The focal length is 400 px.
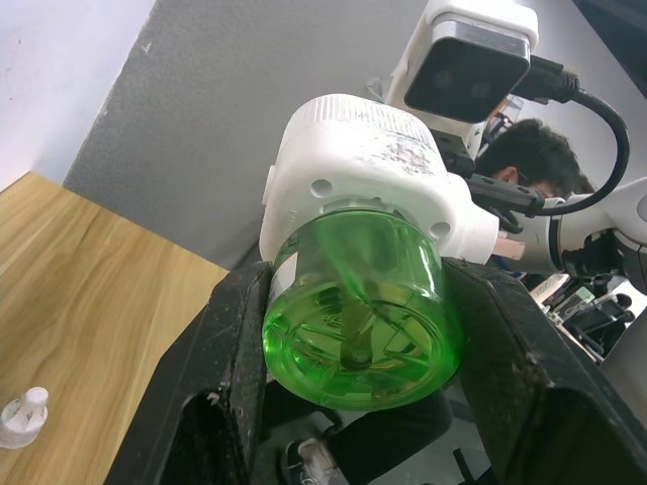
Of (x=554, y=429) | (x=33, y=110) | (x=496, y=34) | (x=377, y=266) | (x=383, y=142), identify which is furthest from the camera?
(x=33, y=110)

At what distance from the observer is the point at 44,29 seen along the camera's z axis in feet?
1.052

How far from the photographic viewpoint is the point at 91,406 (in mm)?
311

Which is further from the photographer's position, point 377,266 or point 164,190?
point 164,190

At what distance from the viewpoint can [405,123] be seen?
0.382 feet

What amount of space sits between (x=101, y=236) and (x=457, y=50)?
462 mm

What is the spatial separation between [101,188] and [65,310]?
1.445 feet

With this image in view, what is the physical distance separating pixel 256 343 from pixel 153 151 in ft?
2.394

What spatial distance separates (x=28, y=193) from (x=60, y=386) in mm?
261

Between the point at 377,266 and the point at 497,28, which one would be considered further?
the point at 497,28

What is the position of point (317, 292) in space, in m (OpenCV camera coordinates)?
(0.000, 0.011, 0.077)

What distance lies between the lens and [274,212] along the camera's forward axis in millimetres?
107

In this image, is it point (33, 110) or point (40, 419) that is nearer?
point (40, 419)

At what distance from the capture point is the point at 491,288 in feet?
0.242

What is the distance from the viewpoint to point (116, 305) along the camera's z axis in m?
0.410

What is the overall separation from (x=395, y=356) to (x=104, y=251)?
18.22 inches

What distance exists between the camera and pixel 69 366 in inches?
12.87

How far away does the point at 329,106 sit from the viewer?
0.372ft

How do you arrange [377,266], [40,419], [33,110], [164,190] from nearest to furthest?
[377,266]
[40,419]
[33,110]
[164,190]

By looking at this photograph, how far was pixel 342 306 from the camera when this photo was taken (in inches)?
3.12

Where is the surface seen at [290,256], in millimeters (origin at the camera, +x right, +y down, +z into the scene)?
(-6, 4, 90)

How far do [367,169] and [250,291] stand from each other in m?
0.040

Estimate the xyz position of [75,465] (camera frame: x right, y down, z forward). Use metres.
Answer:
(-0.166, 0.156, 0.273)
